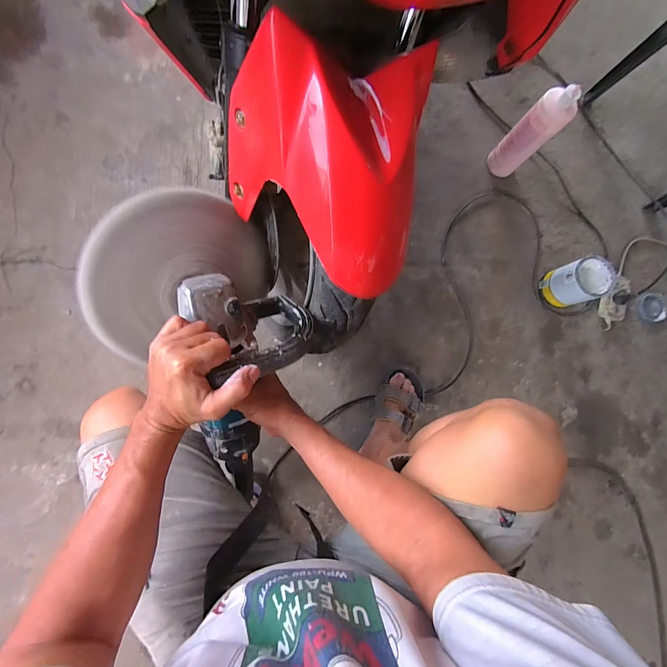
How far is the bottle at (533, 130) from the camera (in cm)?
82.6
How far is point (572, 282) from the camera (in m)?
0.81
